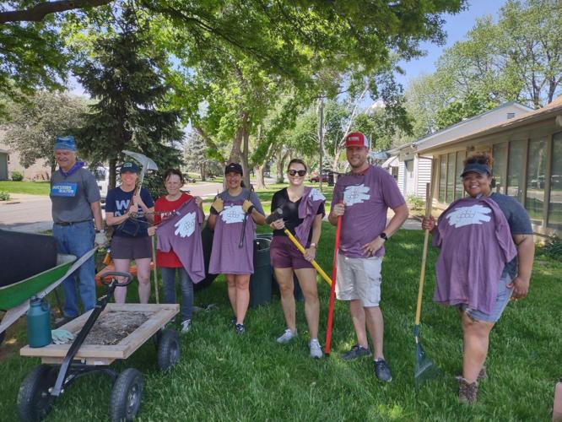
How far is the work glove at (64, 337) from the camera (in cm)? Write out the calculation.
Opposite edges: (51, 336), (74, 336)
Actual size ≈ 17.0 cm
Apparent size = 74 − 51 = 23 px
Focal length ≈ 390 px
Distance from the camera = focal length × actual size ÷ apparent size = 390 × 17.0 ÷ 23 = 288.3 cm
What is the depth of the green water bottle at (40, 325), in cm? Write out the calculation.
Opposite edges: (38, 297), (39, 347)
Actual size ≈ 34.5 cm
Apparent size = √((39 − 38)² + (347 − 297)²) = 50 px
Distance from the camera = focal length × actual size ÷ apparent size = 390 × 34.5 ÷ 50 = 269.1 cm
